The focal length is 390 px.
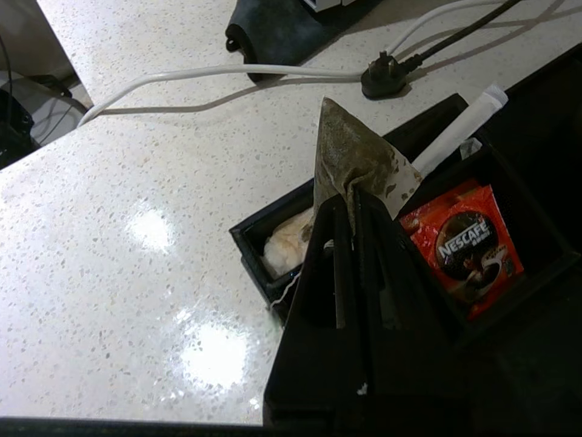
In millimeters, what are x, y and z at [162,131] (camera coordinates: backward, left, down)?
(-364, 116, -79)

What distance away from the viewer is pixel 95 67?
0.412 m

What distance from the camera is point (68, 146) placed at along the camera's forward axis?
14.67 inches

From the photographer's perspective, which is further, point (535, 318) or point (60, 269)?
point (60, 269)

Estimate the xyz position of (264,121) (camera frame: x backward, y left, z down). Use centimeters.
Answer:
(-35.7, 2.3, -8.8)

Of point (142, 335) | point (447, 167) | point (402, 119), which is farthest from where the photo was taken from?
point (402, 119)

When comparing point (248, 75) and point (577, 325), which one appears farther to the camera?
point (248, 75)

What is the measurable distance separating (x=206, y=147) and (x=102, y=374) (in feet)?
0.639

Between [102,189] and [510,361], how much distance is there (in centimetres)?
34.7

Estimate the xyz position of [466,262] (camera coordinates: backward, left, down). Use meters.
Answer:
(-0.241, -0.113, 0.028)

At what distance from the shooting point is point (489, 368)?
0.822ft

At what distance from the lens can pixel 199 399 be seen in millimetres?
270

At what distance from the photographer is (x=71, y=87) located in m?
1.380

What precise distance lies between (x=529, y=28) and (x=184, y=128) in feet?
1.138

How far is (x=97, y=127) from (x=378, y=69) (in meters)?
0.264

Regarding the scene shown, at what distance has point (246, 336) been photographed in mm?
283

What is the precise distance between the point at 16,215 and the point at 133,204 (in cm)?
10.5

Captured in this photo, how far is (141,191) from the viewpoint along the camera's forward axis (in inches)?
13.42

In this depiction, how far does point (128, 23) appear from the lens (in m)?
0.428

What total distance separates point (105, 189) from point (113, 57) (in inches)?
6.17

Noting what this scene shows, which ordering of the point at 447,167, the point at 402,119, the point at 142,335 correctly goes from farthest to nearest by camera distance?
the point at 402,119
the point at 142,335
the point at 447,167

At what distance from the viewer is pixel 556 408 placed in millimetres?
236

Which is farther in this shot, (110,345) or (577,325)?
(110,345)
